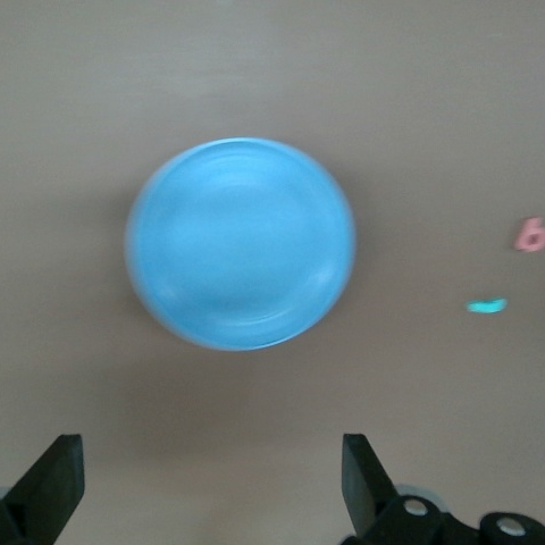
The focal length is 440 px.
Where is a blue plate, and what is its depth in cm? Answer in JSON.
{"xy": [240, 252], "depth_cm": 41.3}
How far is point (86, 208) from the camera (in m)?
0.40
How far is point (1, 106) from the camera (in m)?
0.37
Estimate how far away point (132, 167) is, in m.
0.39
